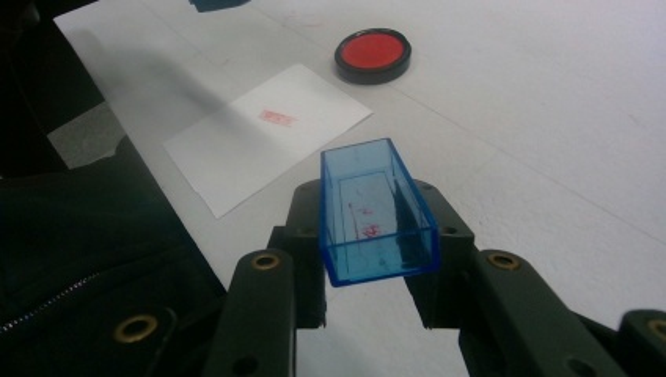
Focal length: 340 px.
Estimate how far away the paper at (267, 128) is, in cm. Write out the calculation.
True size ~ 14.4 cm
Edges: (190, 181), (330, 85)
Apparent size = sqrt((330 - 190)**2 + (181 - 85)**2) = 170 px
Depth = focal length * true size / apparent size = 340 * 14.4 / 170 = 28.8 cm
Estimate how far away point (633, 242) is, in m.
0.189
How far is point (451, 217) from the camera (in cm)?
8.3
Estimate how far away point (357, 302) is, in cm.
19.2
